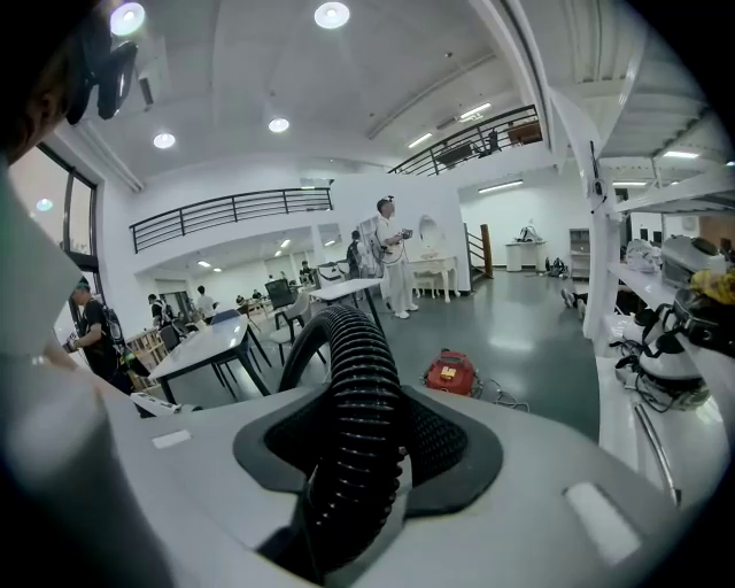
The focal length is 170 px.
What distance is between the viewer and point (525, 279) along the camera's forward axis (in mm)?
3067

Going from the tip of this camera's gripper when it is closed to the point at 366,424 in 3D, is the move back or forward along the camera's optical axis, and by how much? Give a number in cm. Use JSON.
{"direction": "back", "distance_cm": 2.2}

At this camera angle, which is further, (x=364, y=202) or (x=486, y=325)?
(x=364, y=202)

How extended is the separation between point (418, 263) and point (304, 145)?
5.75 m

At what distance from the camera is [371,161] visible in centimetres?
612.8

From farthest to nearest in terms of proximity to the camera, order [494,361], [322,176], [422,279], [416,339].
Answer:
[322,176]
[422,279]
[416,339]
[494,361]

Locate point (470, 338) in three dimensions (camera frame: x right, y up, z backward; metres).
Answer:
(1.132, -0.426, -1.729)

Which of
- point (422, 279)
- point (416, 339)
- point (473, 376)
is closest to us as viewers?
point (473, 376)

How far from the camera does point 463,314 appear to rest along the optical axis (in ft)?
7.63

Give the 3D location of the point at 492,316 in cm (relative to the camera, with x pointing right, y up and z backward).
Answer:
(166.8, -22.5, -203.0)

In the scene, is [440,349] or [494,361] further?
[440,349]

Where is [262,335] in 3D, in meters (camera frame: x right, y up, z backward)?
(-2.140, -0.742, -3.198)

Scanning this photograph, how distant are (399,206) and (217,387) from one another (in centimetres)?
437.5

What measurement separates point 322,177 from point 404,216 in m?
4.26

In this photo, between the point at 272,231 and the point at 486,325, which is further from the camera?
the point at 272,231

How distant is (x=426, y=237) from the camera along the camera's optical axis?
322.3 centimetres

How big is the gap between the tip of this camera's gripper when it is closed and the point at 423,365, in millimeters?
1600

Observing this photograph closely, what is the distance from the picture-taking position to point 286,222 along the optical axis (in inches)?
181.27

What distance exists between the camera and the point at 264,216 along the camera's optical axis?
4178 mm

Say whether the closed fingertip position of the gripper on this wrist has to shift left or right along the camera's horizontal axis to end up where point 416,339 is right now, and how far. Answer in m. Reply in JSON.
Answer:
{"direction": "right", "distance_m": 0.590}

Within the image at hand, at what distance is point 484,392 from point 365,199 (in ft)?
14.94

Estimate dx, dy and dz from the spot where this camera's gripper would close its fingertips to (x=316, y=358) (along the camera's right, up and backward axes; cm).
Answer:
(-59.3, -64.7, -183.9)

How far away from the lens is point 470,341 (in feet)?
5.45

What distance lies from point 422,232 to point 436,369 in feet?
10.04

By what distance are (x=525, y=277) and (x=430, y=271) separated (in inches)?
101.79

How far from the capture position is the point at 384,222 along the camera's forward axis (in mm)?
2408

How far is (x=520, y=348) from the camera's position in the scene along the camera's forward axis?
4.223ft
